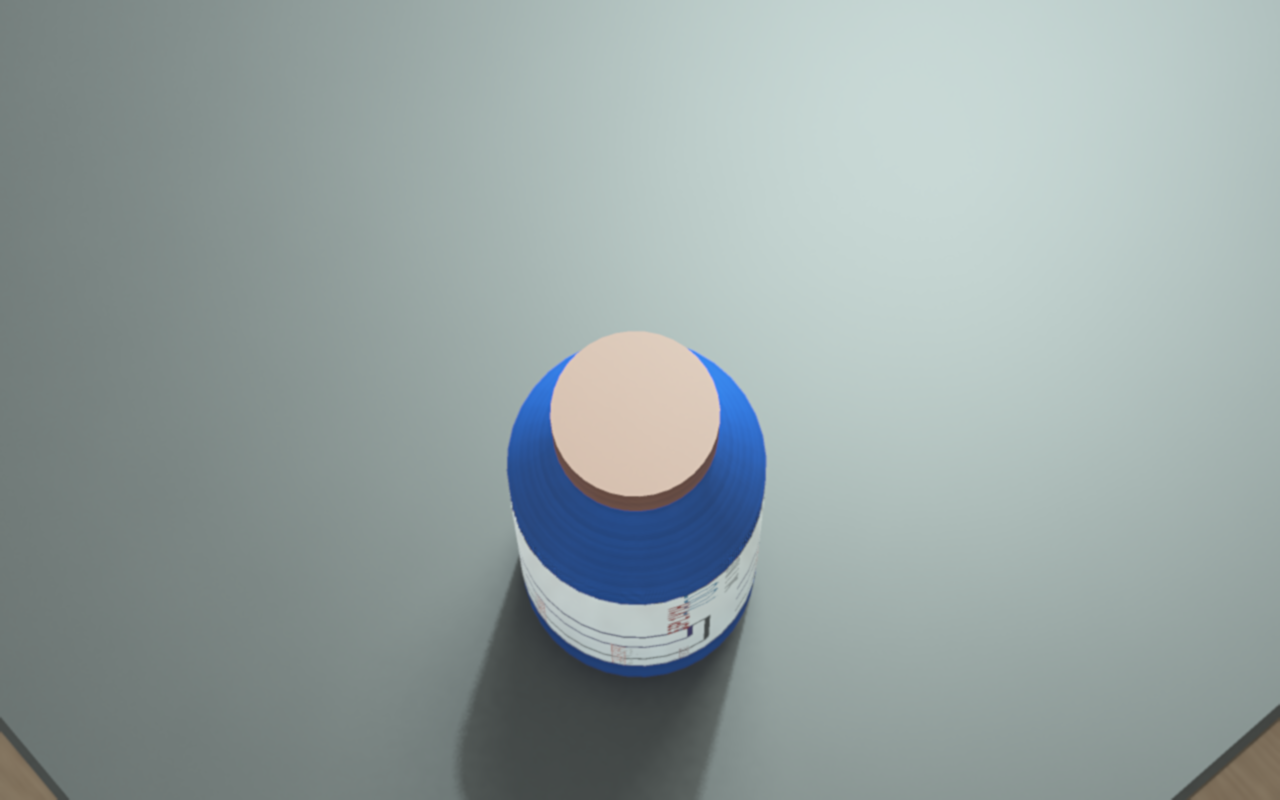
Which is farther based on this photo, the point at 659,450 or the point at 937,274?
the point at 937,274

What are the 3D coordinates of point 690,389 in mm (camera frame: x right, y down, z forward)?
(9, -2, 758)

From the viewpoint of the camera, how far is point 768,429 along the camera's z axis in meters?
0.899

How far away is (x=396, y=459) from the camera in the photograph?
2.945ft

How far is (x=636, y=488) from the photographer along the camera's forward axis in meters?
0.754

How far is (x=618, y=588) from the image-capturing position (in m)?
0.793

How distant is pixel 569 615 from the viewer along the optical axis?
2.755 feet

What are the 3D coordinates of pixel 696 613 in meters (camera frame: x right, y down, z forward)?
(0.011, 0.041, 0.831)

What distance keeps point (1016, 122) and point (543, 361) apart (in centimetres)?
11.4

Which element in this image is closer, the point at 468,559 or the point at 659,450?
the point at 659,450

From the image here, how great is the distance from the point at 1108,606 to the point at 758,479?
0.125m

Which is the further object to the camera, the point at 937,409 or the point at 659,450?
the point at 937,409

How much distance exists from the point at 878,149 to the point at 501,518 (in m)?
0.113

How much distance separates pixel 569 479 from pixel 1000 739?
0.151 m

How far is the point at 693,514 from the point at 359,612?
0.133 m

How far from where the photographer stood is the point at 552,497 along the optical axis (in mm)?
782

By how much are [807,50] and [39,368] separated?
0.177 m

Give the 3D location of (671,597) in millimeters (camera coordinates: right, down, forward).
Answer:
(6, 37, 804)

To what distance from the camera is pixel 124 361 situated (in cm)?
90.3

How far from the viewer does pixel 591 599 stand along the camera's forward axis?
0.809m

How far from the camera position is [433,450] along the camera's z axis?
89.8cm
